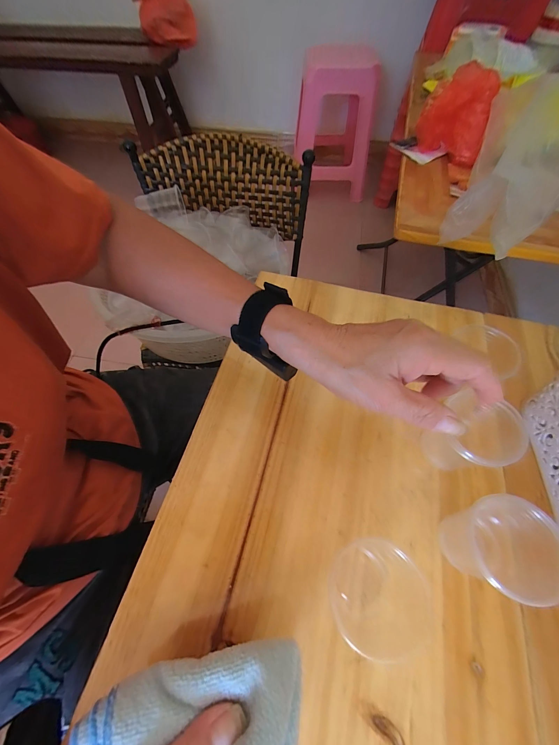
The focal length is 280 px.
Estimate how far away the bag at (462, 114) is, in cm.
49.7
